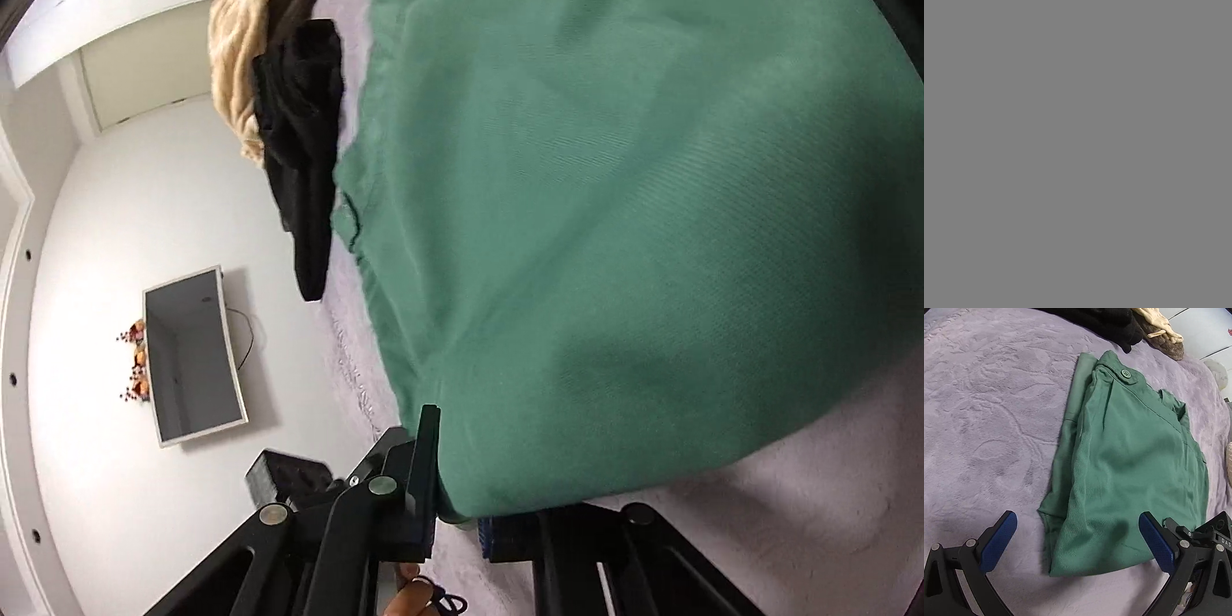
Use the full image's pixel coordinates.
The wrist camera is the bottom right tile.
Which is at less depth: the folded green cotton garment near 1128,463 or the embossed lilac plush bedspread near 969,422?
That's the embossed lilac plush bedspread.
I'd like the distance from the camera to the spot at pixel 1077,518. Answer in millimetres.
114 mm, roughly.
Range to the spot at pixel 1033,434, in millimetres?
Roughly 130 mm.
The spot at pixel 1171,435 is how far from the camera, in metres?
Looks like 0.219 m.
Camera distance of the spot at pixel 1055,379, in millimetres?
The depth is 149 mm.
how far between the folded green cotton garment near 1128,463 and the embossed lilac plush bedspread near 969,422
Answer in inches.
I'd say 7.0 in.
